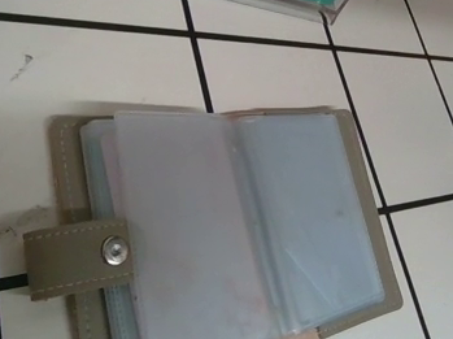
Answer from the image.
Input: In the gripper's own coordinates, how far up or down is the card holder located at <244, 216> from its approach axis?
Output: down: 6.3 cm
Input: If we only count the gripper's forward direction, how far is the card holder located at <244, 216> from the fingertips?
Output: 10.3 cm
